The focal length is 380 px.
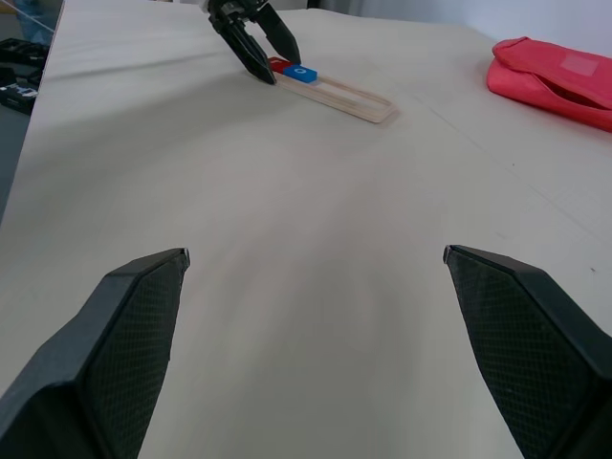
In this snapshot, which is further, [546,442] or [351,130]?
[351,130]

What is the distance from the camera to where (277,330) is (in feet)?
0.587

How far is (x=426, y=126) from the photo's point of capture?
397 millimetres

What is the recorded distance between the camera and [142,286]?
2.84 inches

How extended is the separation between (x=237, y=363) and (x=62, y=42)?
0.465 meters

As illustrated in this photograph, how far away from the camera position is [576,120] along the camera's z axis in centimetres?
47.9

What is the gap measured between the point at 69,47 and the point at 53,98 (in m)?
0.139

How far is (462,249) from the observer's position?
9.7 cm

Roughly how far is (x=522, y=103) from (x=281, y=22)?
332 millimetres

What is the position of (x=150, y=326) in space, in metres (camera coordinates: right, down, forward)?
(-0.030, 0.020, 0.076)

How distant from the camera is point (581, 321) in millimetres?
63

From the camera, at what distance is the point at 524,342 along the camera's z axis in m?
0.069

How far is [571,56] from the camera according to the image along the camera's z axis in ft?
1.894

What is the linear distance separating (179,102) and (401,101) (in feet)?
0.811

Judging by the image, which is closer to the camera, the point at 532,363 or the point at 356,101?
the point at 532,363

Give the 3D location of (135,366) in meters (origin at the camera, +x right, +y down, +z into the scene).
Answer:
(-0.030, 0.025, 0.068)

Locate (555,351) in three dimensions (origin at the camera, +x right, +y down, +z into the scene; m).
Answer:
(0.042, 0.020, 0.061)

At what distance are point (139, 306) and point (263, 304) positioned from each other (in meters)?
0.122

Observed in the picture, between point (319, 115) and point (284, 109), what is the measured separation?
3.6 centimetres

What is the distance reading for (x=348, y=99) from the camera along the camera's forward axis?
41.3cm

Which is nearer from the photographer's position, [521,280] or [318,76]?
[521,280]
